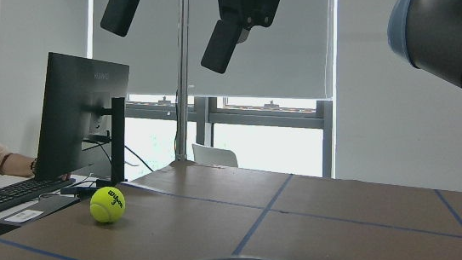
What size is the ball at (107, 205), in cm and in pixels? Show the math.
True size: about 6.7 cm
Edges: (107, 187), (107, 222)
Size in the image = 222 - 187 = 35 px
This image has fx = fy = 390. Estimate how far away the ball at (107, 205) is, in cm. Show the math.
Distance = focal length * true size / size in the image = 390 * 6.7 / 35 = 74.7 cm
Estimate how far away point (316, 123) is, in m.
2.592
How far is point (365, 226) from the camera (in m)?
0.799
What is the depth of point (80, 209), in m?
0.855
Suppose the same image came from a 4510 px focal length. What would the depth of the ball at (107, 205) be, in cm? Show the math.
Distance = focal length * true size / size in the image = 4510 * 6.7 / 35 = 863.3 cm
